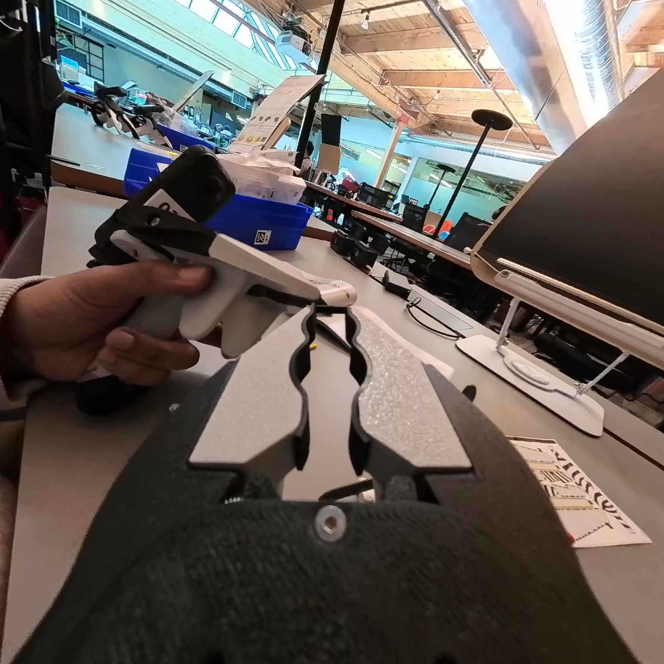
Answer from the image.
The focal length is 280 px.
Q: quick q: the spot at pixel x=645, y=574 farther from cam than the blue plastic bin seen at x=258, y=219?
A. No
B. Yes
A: A
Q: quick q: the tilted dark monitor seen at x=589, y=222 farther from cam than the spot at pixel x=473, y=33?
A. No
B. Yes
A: A
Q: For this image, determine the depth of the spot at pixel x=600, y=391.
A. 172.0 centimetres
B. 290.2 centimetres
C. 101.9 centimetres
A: A
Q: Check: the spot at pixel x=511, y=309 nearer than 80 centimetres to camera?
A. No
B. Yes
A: B
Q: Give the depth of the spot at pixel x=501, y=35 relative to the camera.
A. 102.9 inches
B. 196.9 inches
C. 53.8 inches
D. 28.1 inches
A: A
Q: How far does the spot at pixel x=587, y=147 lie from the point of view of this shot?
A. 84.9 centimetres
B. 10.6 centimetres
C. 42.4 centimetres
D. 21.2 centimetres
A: C
